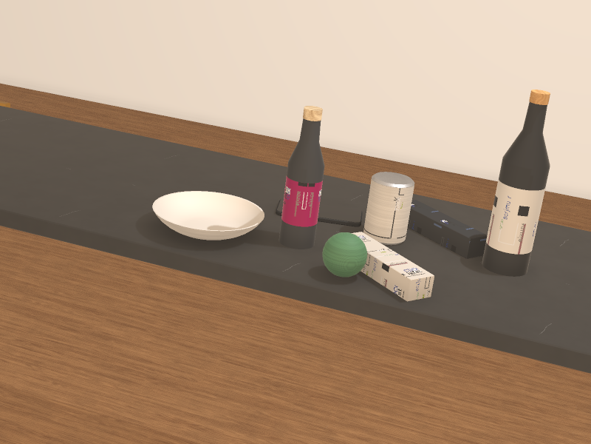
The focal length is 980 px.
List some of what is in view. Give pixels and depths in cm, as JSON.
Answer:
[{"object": "box", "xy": [395, 271], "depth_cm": 148.0}, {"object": "bottle", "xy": [519, 194], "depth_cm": 155.9}]

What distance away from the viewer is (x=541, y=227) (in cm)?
185.5

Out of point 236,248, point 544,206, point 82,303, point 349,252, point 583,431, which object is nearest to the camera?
point 349,252

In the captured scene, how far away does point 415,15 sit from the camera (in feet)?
16.434

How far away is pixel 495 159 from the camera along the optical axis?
16.782 feet

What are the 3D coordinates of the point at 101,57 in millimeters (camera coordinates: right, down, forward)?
(-1111, -941, 5600)

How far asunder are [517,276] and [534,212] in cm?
11.2

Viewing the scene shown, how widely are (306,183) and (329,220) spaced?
0.604 feet

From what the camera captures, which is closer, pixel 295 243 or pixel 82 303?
pixel 295 243

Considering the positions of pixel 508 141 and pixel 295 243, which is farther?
pixel 508 141

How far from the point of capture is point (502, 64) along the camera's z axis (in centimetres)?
495.5

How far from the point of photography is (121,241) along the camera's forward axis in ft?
5.134

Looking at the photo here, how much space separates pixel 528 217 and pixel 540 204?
30 mm

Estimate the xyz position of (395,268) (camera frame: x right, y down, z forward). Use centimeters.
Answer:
(15.2, 7.1, 148.4)

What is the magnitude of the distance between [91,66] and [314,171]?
4.321 meters

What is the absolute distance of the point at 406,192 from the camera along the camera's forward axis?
5.396ft

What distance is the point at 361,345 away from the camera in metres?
3.216

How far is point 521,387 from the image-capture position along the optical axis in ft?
10.100
